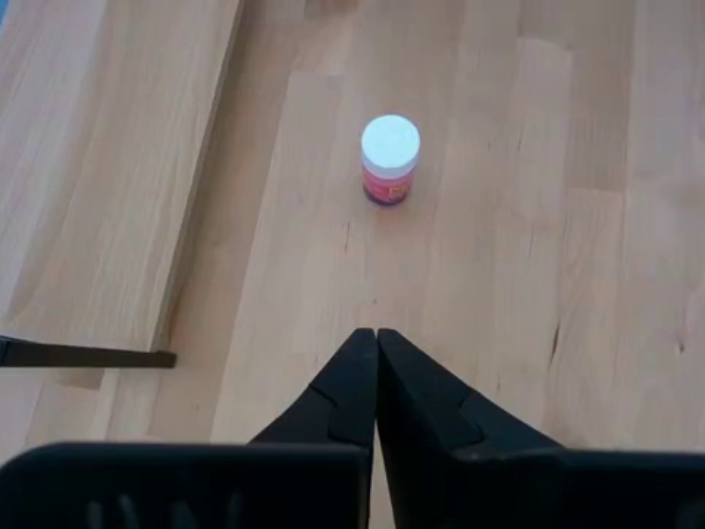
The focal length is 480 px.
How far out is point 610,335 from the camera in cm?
35.5

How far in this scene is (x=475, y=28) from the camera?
42.4 centimetres

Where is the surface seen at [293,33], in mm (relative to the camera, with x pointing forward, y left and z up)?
(431, 55, 211)

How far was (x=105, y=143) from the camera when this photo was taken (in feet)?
1.177

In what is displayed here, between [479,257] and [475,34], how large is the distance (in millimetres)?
203

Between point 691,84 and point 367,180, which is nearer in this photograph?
point 367,180

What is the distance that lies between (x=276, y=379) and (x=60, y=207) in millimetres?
208

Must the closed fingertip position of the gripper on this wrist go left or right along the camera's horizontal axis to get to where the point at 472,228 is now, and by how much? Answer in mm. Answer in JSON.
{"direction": "right", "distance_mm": 88}

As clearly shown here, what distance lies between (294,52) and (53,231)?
0.252m

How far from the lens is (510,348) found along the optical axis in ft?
1.166

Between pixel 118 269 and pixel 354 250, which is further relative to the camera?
pixel 354 250

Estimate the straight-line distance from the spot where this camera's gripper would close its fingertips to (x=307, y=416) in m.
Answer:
0.047

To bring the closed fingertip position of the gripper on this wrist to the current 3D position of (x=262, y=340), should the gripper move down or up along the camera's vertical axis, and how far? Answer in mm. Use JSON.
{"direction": "down", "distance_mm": 38}

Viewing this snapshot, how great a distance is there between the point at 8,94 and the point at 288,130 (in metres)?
0.228

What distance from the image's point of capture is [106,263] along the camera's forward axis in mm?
335

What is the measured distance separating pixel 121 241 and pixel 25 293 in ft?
0.255

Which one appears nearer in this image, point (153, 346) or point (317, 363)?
point (153, 346)

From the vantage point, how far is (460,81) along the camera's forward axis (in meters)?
0.411

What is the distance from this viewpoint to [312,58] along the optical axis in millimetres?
424

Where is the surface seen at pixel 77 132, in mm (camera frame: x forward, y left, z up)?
(361, 216, 103)

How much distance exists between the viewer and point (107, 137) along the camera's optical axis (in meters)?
0.360

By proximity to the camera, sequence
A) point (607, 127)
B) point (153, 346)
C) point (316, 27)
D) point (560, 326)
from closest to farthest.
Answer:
point (153, 346), point (560, 326), point (607, 127), point (316, 27)

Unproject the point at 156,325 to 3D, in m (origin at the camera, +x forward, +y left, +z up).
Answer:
(0.324, 0.137, -0.043)

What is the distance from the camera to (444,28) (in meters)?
0.425

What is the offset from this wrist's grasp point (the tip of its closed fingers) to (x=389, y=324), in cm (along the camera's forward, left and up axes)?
(25.4, -2.3, -2.5)

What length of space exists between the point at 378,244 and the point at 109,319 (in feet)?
0.675

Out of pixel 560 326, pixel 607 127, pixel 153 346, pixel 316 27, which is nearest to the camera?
pixel 153 346
